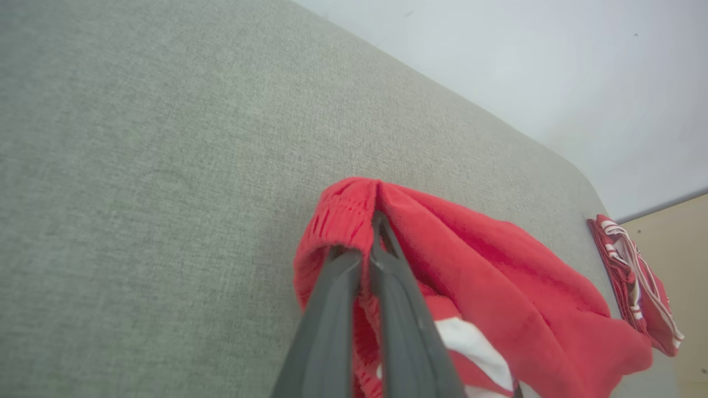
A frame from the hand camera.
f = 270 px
Guess how far the spot at (x=62, y=173) is from the lens.
0.108 metres
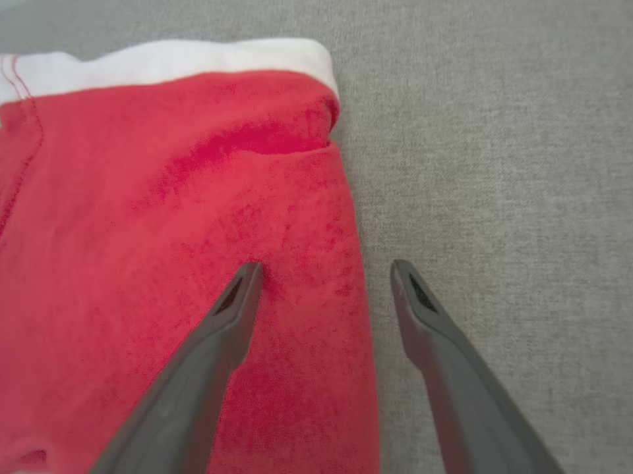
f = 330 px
Guess how far the spot at (x=568, y=442) is from the lens.
0.095 metres
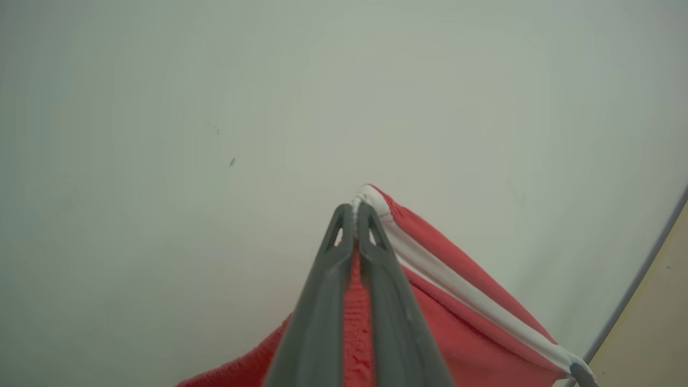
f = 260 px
Guess how far the spot at (x=136, y=100) is from the lens.
0.219 metres
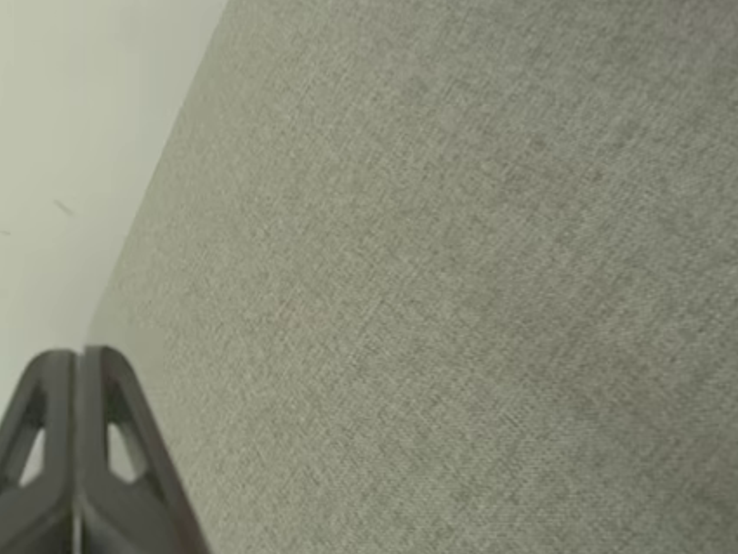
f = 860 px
Guess how far the spot at (x=702, y=431) is from the lens.
0.174 metres
